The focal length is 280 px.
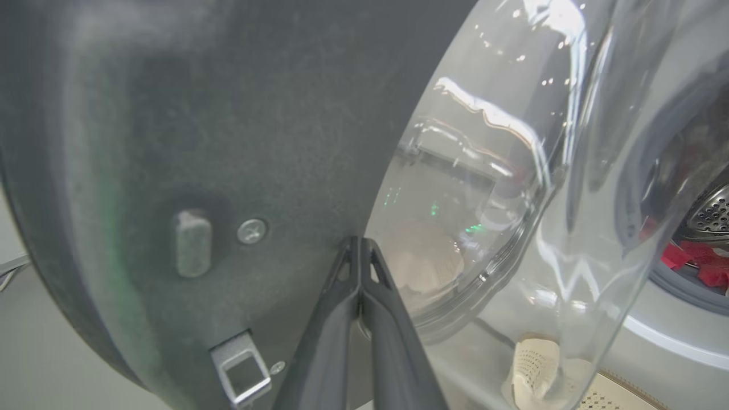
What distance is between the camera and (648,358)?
0.406 meters
